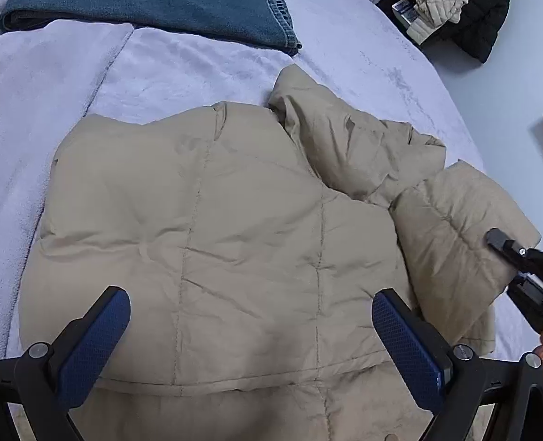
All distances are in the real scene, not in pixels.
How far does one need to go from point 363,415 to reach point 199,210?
8.00 inches

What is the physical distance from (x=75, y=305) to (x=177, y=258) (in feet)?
0.221

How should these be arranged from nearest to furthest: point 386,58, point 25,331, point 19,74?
point 25,331, point 19,74, point 386,58

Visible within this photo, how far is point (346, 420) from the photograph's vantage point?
0.178m

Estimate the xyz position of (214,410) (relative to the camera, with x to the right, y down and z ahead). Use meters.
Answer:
(-0.032, 0.115, 0.147)

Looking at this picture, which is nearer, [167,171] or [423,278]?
[167,171]

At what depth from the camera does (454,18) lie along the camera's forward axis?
106.7cm

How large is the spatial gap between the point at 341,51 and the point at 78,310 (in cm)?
61.0

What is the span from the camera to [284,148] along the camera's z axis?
0.243 metres

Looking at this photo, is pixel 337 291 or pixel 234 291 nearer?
pixel 234 291

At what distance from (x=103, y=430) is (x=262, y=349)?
4.38 inches

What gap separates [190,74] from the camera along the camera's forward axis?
27.7 cm

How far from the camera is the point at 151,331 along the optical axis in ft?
0.459

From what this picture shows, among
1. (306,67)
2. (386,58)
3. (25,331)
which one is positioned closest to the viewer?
(25,331)

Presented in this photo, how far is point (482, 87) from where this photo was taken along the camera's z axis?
1.261 meters

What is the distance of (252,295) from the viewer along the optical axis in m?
0.181

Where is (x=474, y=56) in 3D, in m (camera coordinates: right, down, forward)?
(1.256, -0.955, 1.222)

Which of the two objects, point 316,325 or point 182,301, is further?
point 316,325

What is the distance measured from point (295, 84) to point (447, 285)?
238 millimetres

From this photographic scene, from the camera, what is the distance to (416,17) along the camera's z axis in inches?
47.61

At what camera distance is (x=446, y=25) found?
1.158 metres

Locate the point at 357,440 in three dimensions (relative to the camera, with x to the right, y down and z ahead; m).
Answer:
(0.070, 0.172, 0.172)

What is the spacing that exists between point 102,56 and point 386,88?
55.5cm
